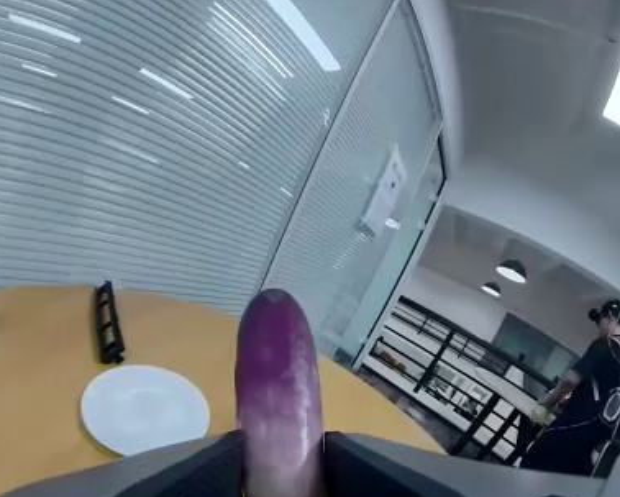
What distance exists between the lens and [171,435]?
208mm

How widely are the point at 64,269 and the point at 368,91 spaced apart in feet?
4.217

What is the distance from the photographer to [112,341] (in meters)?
0.288

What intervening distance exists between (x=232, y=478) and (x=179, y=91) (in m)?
0.720

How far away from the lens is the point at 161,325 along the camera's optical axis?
45.5 cm

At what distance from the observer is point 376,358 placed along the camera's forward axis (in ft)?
9.492

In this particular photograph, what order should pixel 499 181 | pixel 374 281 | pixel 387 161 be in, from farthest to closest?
pixel 499 181 > pixel 374 281 > pixel 387 161

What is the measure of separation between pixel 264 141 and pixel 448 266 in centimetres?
443.1

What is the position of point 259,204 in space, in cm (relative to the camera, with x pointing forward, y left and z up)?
(83.7, 16.5, 15.2)

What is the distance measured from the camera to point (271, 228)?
0.913m

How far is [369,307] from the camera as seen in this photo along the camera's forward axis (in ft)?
7.361

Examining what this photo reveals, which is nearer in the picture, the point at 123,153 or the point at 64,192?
the point at 64,192

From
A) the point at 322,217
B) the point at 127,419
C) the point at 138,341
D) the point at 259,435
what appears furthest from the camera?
the point at 322,217

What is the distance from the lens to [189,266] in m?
0.691

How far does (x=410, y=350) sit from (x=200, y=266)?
9.654 feet

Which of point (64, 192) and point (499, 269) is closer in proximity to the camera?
point (64, 192)

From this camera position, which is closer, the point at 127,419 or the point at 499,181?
the point at 127,419

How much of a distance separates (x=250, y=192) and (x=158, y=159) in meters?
0.303

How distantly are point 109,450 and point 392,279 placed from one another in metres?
2.591

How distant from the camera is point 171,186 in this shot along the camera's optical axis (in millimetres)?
586

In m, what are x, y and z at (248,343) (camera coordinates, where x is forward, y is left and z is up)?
(0.115, 0.031, -0.047)

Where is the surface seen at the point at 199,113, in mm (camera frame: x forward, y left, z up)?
(586, 268, 356)

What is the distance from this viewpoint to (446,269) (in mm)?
4279
